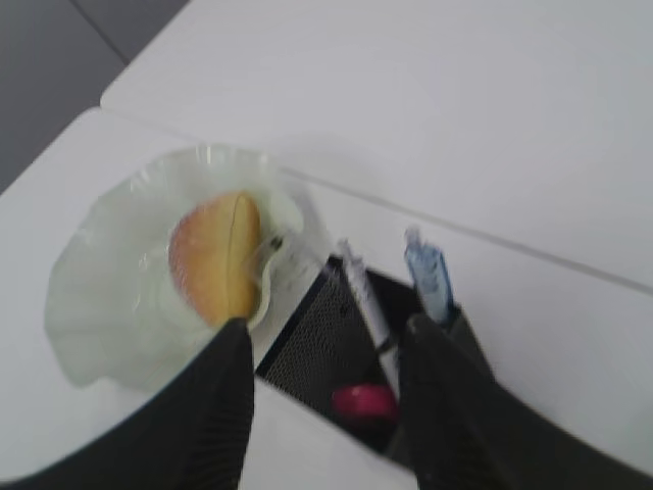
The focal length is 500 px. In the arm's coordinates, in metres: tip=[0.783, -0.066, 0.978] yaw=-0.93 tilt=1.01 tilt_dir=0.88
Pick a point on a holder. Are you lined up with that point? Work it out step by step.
Holder: pixel (337, 347)
Where the gripper would land, going straight down: (448, 438)
Gap right in the picture: about -0.047 m
Gap up in the picture: about 0.042 m
Picture right, in the arm's axes = (cos(yaw), sin(yaw)) = (cos(-0.93), sin(-0.93)) = (0.598, -0.802)
Picture up, in the arm's axes = (-sin(yaw), cos(yaw)) = (0.802, 0.598)
Move = gap right * picture right + gap up * picture up = -0.047 * (0.598, -0.802) + 0.042 * (0.802, 0.598) = (0.006, 0.063) m
Target = tip + move = (0.783, -0.066) + (0.006, 0.063) = (0.789, -0.003) m
Length of the move = sqrt(0.006^2 + 0.063^2) = 0.063 m
Lined up (within 0.02 m)? 0.063 >= 0.02, so no
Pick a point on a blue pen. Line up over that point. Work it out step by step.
Blue pen: pixel (428, 274)
Where the gripper would land, going straight down: (448, 438)
Gap right in the picture: about 0.018 m (measured parallel to the ground, though from here the point appears left of the landing spot)
Gap up in the picture: about 0.040 m
Picture right, in the arm's axes = (cos(yaw), sin(yaw)) = (cos(-0.93), sin(-0.93)) = (0.598, -0.802)
Picture up, in the arm's axes = (-sin(yaw), cos(yaw)) = (0.802, 0.598)
Move = gap right * picture right + gap up * picture up = 0.018 * (0.598, -0.802) + 0.040 * (0.802, 0.598) = (0.043, 0.009) m
Target = tip + move = (0.783, -0.066) + (0.043, 0.009) = (0.826, -0.057) m
Length of the move = sqrt(0.043^2 + 0.009^2) = 0.044 m
Lined up already (within 0.02 m)? 0.044 >= 0.02, so no
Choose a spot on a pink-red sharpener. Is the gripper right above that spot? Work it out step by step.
Pink-red sharpener: pixel (366, 400)
Where the gripper would land, going straight down: (448, 438)
Gap right in the picture: about -0.034 m
Gap up in the picture: about 0.016 m
Picture right, in the arm's axes = (cos(yaw), sin(yaw)) = (cos(-0.93), sin(-0.93)) = (0.598, -0.802)
Picture up, in the arm's axes = (-sin(yaw), cos(yaw)) = (0.802, 0.598)
Move = gap right * picture right + gap up * picture up = -0.034 * (0.598, -0.802) + 0.016 * (0.802, 0.598) = (-0.007, 0.037) m
Target = tip + move = (0.783, -0.066) + (-0.007, 0.037) = (0.776, -0.029) m
Length of the move = sqrt((-0.007)^2 + 0.037^2) = 0.038 m
Lined up (within 0.02 m)? 0.038 >= 0.02, so no
